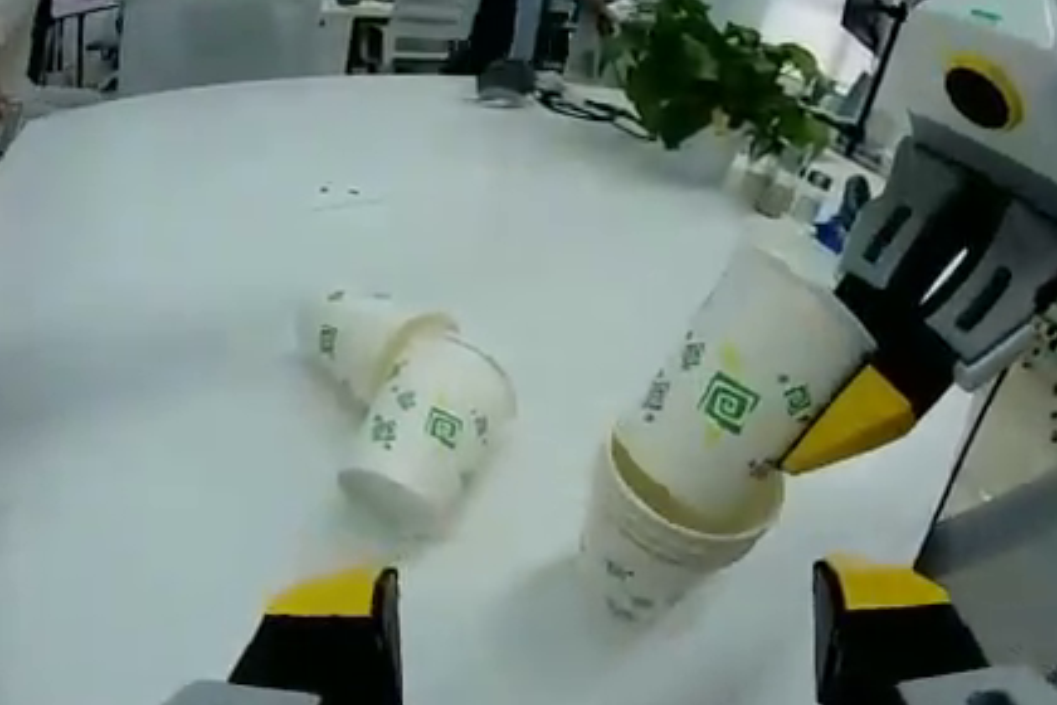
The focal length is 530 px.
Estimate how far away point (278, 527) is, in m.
0.215
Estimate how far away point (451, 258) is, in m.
0.462
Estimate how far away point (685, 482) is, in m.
0.177
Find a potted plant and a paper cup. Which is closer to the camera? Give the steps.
Potted plant: pixel (715, 89), depth ≈ 74.4 cm
Paper cup: pixel (771, 348), depth ≈ 16.7 cm
Depths: 16.7 < 74.4
Answer: paper cup
